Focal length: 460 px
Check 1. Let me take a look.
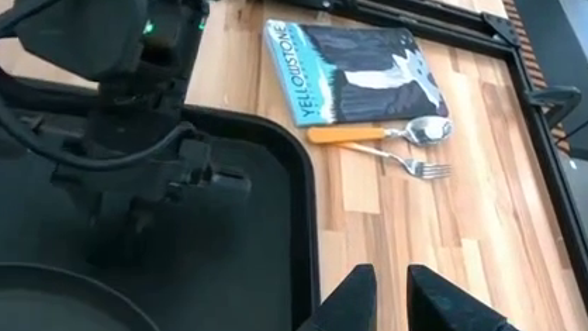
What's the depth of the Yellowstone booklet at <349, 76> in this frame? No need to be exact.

58cm

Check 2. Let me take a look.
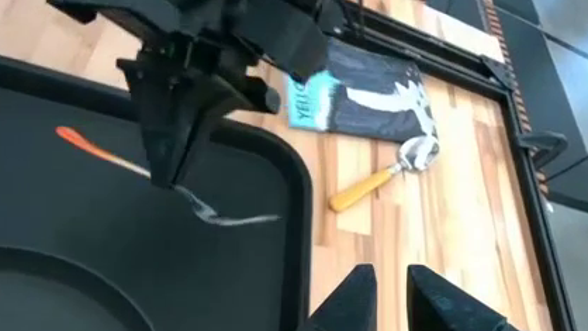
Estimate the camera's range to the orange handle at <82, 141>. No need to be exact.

45cm

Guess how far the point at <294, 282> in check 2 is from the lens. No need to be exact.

42cm

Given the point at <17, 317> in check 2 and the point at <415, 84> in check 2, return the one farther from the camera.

the point at <415, 84> in check 2

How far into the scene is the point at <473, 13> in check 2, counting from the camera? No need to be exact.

273cm

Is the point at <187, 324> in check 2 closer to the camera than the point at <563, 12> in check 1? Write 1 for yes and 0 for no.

1

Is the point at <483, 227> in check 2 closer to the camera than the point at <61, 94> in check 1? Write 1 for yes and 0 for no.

0

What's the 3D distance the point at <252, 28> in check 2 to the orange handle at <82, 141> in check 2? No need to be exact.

23cm

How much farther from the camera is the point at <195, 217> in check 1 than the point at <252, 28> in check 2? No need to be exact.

14cm

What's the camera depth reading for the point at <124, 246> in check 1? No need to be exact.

39cm

